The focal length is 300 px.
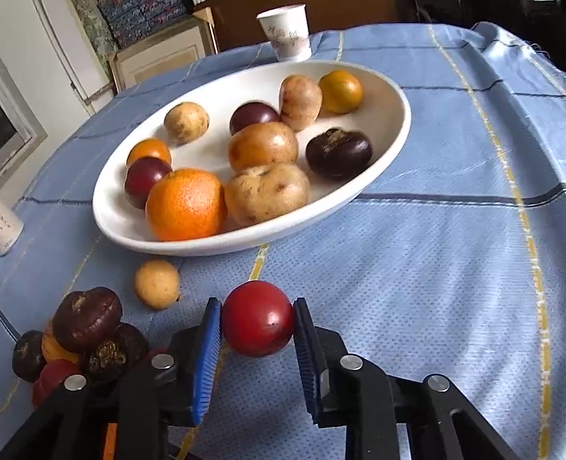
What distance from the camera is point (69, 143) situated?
457 millimetres

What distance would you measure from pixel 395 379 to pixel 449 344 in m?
0.05

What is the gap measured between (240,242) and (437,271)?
0.325 ft

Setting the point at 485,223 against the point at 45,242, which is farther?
the point at 45,242

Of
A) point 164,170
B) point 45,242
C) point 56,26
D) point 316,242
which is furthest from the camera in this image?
point 56,26

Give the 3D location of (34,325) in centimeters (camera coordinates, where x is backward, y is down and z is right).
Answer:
(-17.5, 8.3, -21.0)

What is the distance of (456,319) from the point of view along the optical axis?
0.12 m

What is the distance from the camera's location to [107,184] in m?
0.22

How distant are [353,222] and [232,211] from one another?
7.0 cm

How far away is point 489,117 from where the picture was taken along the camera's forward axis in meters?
0.20

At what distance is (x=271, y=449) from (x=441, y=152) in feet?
0.69

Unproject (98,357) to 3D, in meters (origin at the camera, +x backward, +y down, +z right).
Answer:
(-0.121, 0.068, -0.095)

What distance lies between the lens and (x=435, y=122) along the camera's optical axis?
0.21 meters

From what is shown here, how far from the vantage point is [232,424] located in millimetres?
109

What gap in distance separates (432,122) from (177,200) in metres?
0.21

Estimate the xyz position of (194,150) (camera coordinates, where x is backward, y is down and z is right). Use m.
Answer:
(-0.260, -0.074, -0.081)

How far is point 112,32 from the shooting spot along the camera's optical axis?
1199mm

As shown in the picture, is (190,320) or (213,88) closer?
(190,320)

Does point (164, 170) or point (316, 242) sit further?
point (164, 170)

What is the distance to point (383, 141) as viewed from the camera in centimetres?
17.5

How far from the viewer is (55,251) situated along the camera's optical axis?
0.24 m

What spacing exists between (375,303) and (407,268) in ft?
0.08

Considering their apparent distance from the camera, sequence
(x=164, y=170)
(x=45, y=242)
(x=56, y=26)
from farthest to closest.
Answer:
(x=56, y=26) → (x=45, y=242) → (x=164, y=170)
